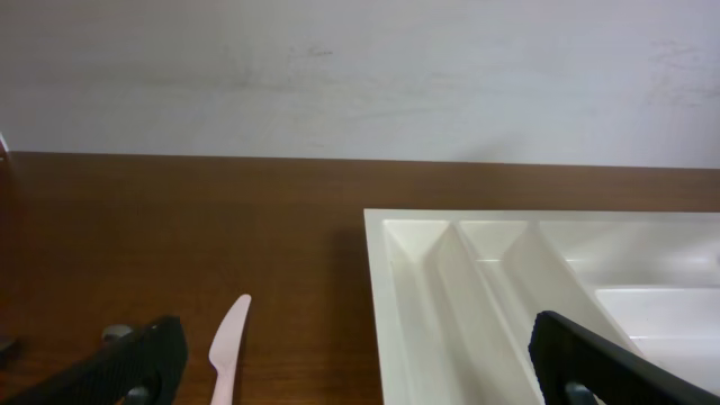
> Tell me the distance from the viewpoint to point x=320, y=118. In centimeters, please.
Seen from the camera, point x=320, y=118 lies at a depth of 58 centimeters.
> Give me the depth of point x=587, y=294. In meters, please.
From the lens, point x=587, y=294 is about 0.29 meters away.
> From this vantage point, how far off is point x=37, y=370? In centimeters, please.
The distance between the lens and point x=37, y=370 is 26 centimeters.
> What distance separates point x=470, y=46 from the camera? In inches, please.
Point x=470, y=46 is at a depth of 21 inches.
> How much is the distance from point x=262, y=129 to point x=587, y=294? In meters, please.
Point x=587, y=294 lies at a distance from point x=262, y=129 of about 0.49 meters.
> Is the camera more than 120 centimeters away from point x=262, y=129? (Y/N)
N.
